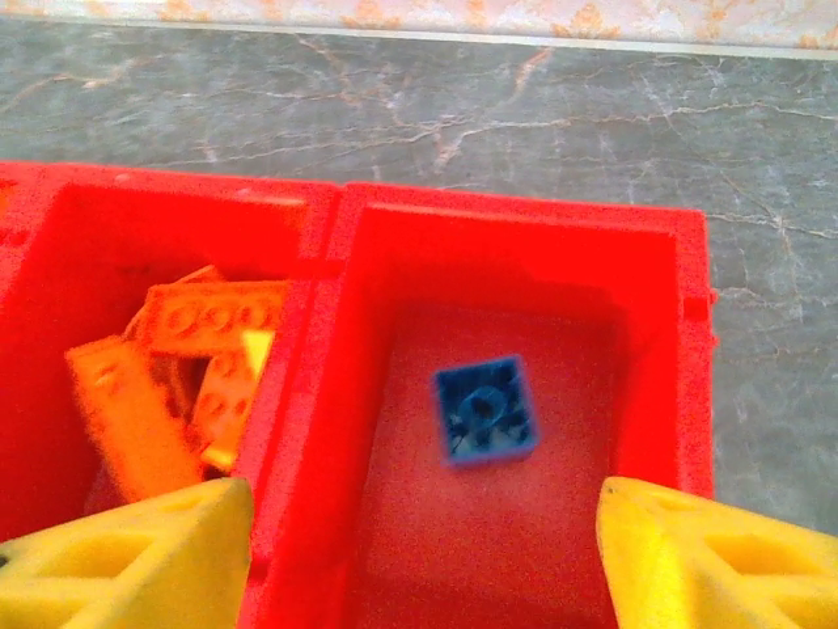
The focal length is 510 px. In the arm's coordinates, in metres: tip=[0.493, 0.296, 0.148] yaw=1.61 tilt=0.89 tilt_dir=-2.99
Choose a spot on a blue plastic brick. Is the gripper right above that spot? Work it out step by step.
Blue plastic brick: at (487, 418)
Where the gripper would land: (467, 524)
Gap right in the image ≈ 0.010 m
Gap up in the image ≈ 0.034 m
Image right, in the arm's axes = (cos(yaw), sin(yaw)) = (cos(1.61), sin(1.61)) = (-0.039, 0.999)
Image up, in the arm's axes = (-sin(yaw), cos(yaw)) = (-0.999, -0.039)
Move = gap right × image right + gap up × image up = 0.010 × (-0.039, 0.999) + 0.034 × (-0.999, -0.039) = (-0.034, 0.009) m
Target = tip + move = (0.493, 0.296) + (-0.034, 0.009) = (0.459, 0.305) m
Length of the move = √((-0.034)² + 0.009²) = 0.035 m
Lined up (within 0.02 m)? 0.035 ≥ 0.02, so no
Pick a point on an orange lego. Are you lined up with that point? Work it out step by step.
Orange lego: at (193, 320)
Where the gripper would land: (467, 524)
Gap right in the image ≈ -0.113 m
Gap up in the image ≈ 0.081 m
Image right, in the arm's axes = (cos(yaw), sin(yaw)) = (cos(1.61), sin(1.61)) = (-0.039, 0.999)
Image up, in the arm's axes = (-sin(yaw), cos(yaw)) = (-0.999, -0.039)
Move = gap right × image right + gap up × image up = -0.113 × (-0.039, 0.999) + 0.081 × (-0.999, -0.039) = (-0.077, -0.116) m
Target = tip + move = (0.493, 0.296) + (-0.077, -0.116) = (0.416, 0.180) m
Length of the move = √((-0.077)² + (-0.116)²) = 0.139 m
Lined up (within 0.02 m)? 0.139 ≥ 0.02, so no
